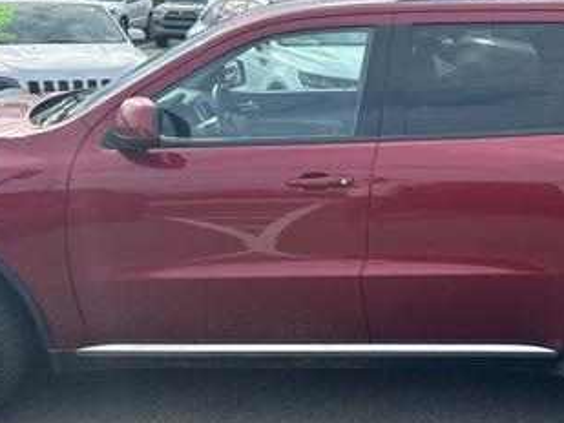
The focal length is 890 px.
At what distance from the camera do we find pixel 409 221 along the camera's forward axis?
132 inches

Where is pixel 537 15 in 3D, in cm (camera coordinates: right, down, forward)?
(101, -78, 340)

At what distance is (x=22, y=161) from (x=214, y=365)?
1.09m

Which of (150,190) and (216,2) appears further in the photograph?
(216,2)

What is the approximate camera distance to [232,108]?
12.4ft

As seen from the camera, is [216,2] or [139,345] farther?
[216,2]

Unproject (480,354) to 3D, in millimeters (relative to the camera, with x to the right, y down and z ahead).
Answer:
(791, 570, 3490)

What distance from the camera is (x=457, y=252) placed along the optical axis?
3361mm

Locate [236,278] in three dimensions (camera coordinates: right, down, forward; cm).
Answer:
(-17, 26, 348)

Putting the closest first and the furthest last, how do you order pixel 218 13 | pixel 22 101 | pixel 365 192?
pixel 365 192
pixel 22 101
pixel 218 13

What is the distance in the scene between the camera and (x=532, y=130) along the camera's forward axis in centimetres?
333

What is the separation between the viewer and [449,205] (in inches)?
130

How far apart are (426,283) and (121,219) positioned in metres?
1.19

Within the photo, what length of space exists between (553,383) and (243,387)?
1.45m

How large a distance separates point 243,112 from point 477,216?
1.08 meters

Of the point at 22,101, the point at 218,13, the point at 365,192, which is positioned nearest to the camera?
the point at 365,192

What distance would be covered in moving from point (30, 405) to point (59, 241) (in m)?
0.94

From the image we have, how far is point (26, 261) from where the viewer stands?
3.55 m

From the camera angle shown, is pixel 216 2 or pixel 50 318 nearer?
pixel 50 318

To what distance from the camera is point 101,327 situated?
11.9 ft

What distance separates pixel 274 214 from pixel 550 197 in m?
1.04

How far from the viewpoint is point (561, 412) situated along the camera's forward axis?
381 cm

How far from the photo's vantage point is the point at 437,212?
332cm
